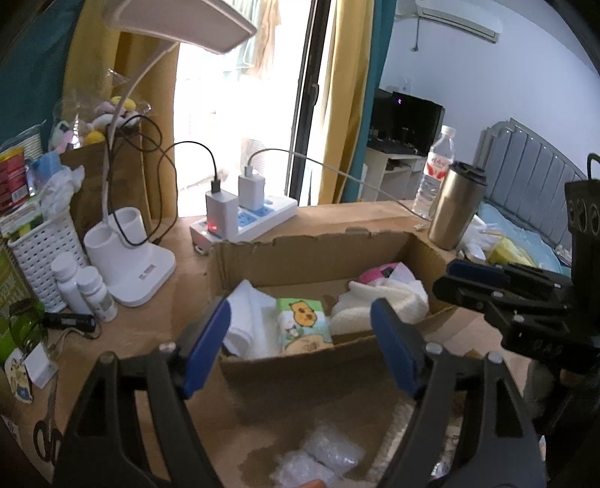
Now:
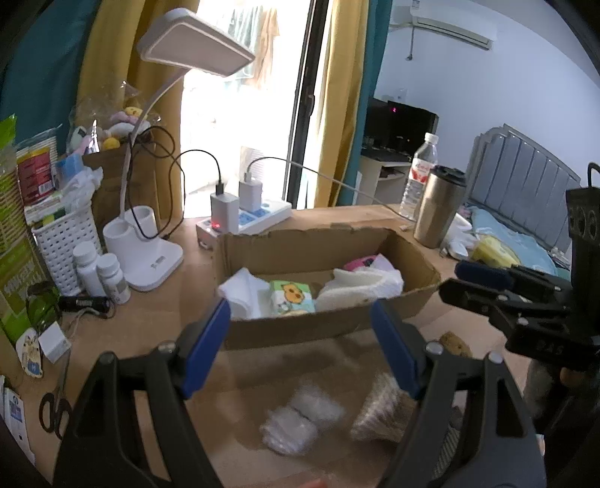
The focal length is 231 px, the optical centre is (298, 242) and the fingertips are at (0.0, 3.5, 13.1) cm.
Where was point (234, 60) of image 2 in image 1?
[231, 33]
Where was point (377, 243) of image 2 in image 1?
[396, 248]
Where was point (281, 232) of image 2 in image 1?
[287, 239]
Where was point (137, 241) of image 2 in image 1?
[123, 249]
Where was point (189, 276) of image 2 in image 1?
[182, 287]
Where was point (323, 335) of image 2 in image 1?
[338, 362]
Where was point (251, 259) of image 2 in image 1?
[252, 270]
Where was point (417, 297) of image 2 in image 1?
[444, 316]
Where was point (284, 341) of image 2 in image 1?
[294, 372]
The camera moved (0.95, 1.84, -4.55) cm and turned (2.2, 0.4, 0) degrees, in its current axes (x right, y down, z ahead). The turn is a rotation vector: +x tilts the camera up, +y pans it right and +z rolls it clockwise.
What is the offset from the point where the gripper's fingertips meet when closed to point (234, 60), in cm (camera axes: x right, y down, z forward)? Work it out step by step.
Same point in image 1: (231, 33)
Lens distortion: too large to triangulate
Depth ~ 18.0 cm
Right of the camera ~ -6.7 cm
Down from the camera ~ -19.3 cm
Offset = (right, down, depth) - fingertips = (-6.7, -19.3, 18.0) - (0.0, 3.5, 13.1) = (-6.7, -22.8, 4.9) cm
Between the fingers? no
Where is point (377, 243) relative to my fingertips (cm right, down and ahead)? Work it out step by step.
Same point in image 1: (396, 248)
Lens distortion: too large to triangulate
Depth ~ 34.2 cm
Right of the camera ~ 12.1 cm
Down from the camera ~ 0.0 cm
Offset = (right, down, depth) - fingertips = (12.1, 0.0, 34.2) - (0.0, 3.5, 13.1) = (12.1, -3.5, 21.1) cm
Between the fingers? no
